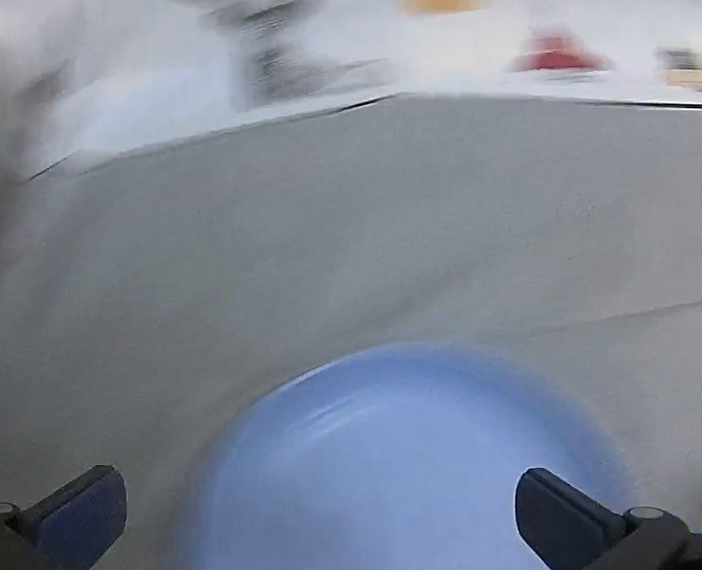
Tell me how far into the scene the spot at pixel x=558, y=294 sits, measured from the camera. [inches]
About 14.1 in
Give the depth of the blue plate seen at x=384, y=435 relative to the camera. [inches]
About 11.7 in
If I'm looking through this camera, how far away is the spot at pixel x=254, y=564? [inches]
About 10.0 in
Judging from the image, how far is the blue plate seen at x=384, y=435 from the spot at pixel x=488, y=310? [inches]
About 4.0 in
